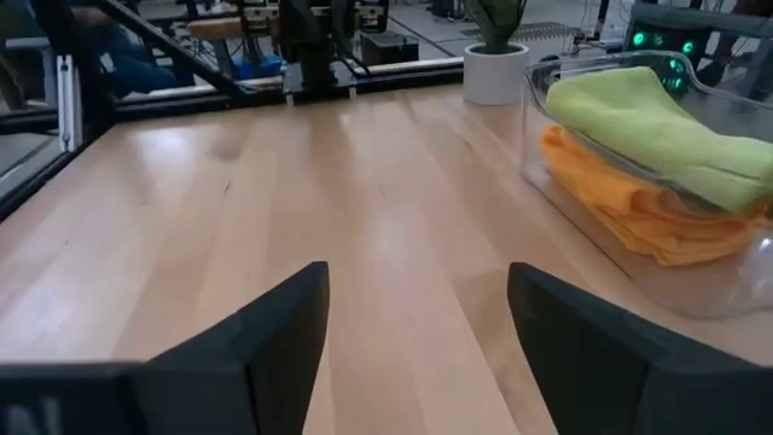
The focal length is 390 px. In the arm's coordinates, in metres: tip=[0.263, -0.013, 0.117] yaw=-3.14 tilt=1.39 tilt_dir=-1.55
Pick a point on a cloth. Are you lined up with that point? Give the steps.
Cloth: pixel (669, 231)
Going straight down, the gripper lands: below the image
Gap right in the image: about 0.183 m
Gap up in the image: about 0.148 m
Image right, in the arm's axes = (cos(yaw), sin(yaw)) = (cos(-3.14), sin(-3.14)) = (-1.000, -0.002)
Image up, in the arm's axes = (-sin(yaw), cos(yaw)) = (0.002, -1.000)
Move = gap right * image right + gap up * image up = 0.183 * (-1.000, -0.002) + 0.148 * (0.002, -1.000) = (-0.183, -0.148) m
Goal = tip + move = (0.263, -0.013) + (-0.183, -0.148) = (0.080, -0.161) m
Distance to move = sqrt((-0.183)^2 + (-0.148)^2) = 0.235 m
Lined up (within 0.02 m)? 0.235 >= 0.02, so no
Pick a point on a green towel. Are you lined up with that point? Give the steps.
Green towel: pixel (656, 138)
Going straight down, the gripper lands: below the image
Gap right in the image: about 0.168 m
Gap up in the image: about 0.169 m
Image right, in the arm's axes = (cos(yaw), sin(yaw)) = (cos(-3.14), sin(-3.14)) = (-1.000, -0.002)
Image up, in the arm's axes = (-sin(yaw), cos(yaw)) = (0.002, -1.000)
Move = gap right * image right + gap up * image up = 0.168 * (-1.000, -0.002) + 0.169 * (0.002, -1.000) = (-0.168, -0.169) m
Goal = tip + move = (0.263, -0.013) + (-0.168, -0.169) = (0.095, -0.182) m
Distance to move = sqrt((-0.168)^2 + (-0.169)^2) = 0.238 m
Lined up (within 0.02 m)? 0.238 >= 0.02, so no
